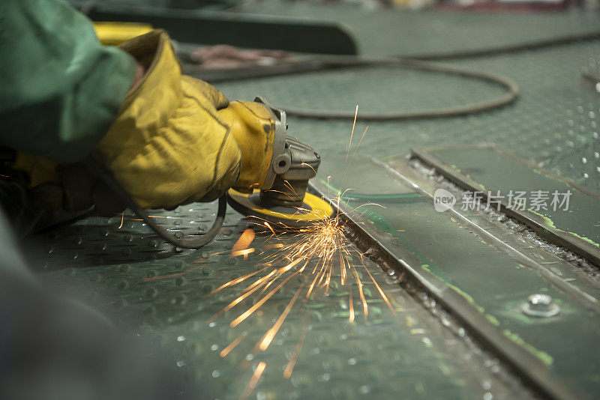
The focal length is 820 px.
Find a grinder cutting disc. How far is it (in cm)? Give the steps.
Pixel: (280, 212)
Endpoints: (229, 203), (331, 215)
Apparent size = sqrt((331 - 229)^2 + (215 - 203)^2) = 103 px
Actual size: about 12.0 cm
Distance = focal length * actual size / apparent size = 820 * 12.0 / 103 = 95.5 cm
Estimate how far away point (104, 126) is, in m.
0.753
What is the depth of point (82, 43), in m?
0.745
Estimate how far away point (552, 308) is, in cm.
78.1
